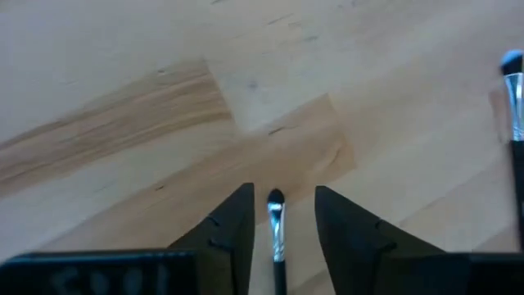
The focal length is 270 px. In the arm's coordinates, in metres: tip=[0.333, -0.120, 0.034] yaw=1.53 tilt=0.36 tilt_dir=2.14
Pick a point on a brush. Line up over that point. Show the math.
Brush: at (275, 197)
Spot straight below the gripper: (267, 179)
Error right in the image ~ 0.002 m
Error up in the image ~ -0.009 m
Image right, in the arm's axes = (cos(yaw), sin(yaw)) = (cos(1.53), sin(1.53)) = (0.041, 0.999)
Image up, in the arm's axes = (-sin(yaw), cos(yaw)) = (-0.999, 0.041)
Move = error right * image right + error up * image up = 0.002 * (0.041, 0.999) + (-0.009) * (-0.999, 0.041) = (0.009, 0.002) m
Goal = tip + move = (0.333, -0.120) + (0.009, 0.002) = (0.342, -0.118) m
Length of the move = sqrt(0.009**2 + 0.002**2) = 0.009 m
Lined up to begin with (within 0.02 m)? 0.009 < 0.02, so yes
